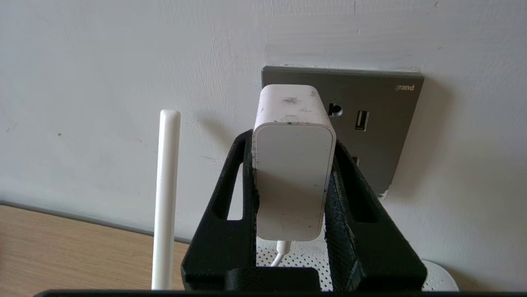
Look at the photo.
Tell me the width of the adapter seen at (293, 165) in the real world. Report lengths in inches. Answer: Maybe 1.2 inches.
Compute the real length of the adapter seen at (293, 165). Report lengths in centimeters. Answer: Estimated 7.1 centimeters.
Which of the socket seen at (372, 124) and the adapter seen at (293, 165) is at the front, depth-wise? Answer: It's the adapter.
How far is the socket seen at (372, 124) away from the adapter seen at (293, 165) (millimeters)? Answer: Around 71 millimeters, point to point.
